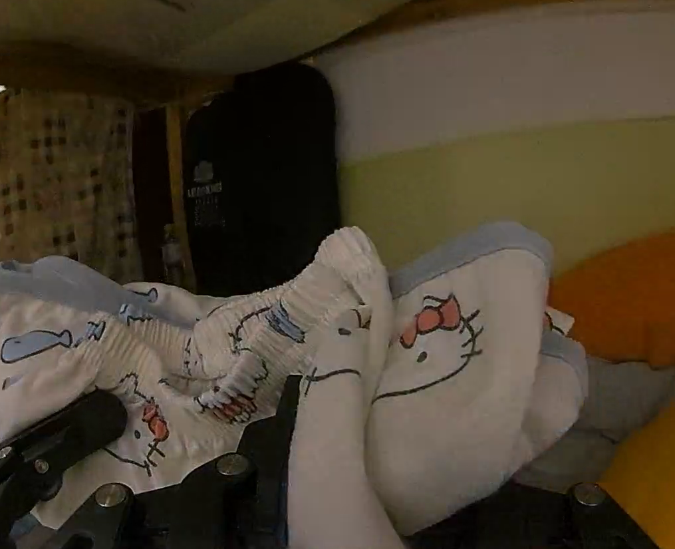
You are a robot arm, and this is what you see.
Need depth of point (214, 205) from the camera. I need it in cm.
107.9 centimetres or so.
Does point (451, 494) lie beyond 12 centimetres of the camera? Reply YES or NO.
NO
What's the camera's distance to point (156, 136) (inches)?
That's 44.3 inches.
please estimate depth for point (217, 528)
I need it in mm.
65 millimetres, roughly.
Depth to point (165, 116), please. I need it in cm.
115.2 centimetres, roughly.
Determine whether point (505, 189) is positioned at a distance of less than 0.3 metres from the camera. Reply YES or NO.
NO
